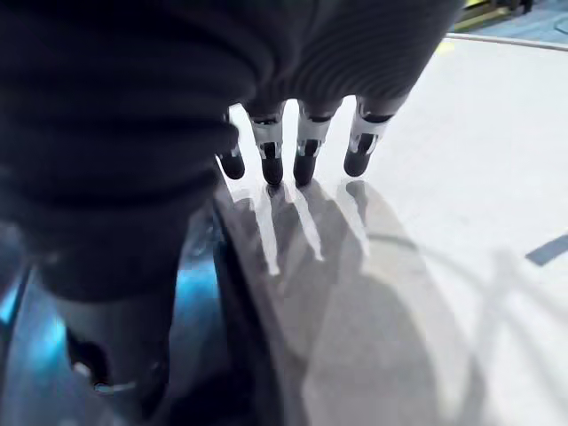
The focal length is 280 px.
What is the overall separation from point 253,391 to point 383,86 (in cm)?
9.3

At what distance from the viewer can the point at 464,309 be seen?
0.079m

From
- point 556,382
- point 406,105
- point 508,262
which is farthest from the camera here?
point 406,105

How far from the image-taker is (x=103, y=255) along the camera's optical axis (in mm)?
58

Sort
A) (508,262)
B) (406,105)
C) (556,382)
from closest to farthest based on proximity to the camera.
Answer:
(556,382) → (508,262) → (406,105)

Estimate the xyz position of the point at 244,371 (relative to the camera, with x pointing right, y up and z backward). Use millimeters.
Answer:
(-7, -43, -84)

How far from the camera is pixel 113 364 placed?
7.1 centimetres

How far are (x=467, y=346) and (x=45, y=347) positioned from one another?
0.451ft

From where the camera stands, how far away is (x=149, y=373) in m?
0.077

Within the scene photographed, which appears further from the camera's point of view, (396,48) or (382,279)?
(382,279)

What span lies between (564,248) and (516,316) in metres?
0.031

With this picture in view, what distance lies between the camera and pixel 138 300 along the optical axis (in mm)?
67

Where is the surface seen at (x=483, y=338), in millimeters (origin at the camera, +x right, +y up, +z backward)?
(56, -29, -74)

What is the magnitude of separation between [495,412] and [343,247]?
0.059 meters

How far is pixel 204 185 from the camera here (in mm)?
64

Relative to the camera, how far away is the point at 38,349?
0.339ft

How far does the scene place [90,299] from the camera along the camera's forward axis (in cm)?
6.2

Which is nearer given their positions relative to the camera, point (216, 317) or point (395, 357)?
point (395, 357)

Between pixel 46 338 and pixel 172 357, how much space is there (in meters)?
0.054

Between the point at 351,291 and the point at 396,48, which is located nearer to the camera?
the point at 396,48

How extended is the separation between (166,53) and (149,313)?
0.057 m

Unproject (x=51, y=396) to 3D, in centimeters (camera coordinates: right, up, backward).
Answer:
(-7.0, -5.5, -9.1)

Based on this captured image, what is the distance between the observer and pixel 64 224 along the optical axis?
0.172 feet
